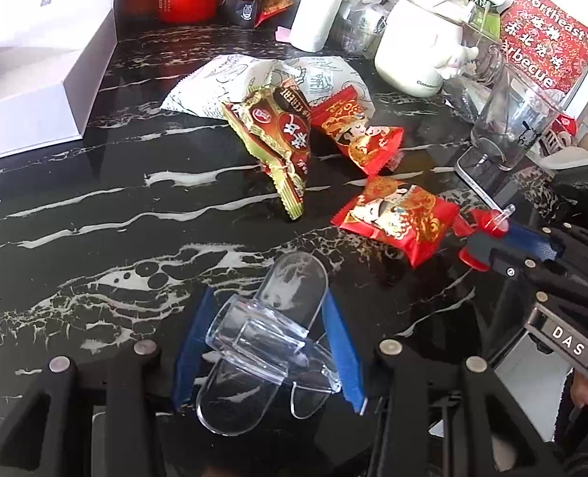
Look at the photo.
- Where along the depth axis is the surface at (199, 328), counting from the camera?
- 0.093 meters
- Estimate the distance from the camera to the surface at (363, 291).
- 0.182 meters
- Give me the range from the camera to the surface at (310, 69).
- 0.232 meters
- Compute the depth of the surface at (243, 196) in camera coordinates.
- 0.201 meters
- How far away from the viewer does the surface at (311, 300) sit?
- 0.172 meters
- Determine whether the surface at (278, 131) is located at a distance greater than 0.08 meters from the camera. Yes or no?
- yes
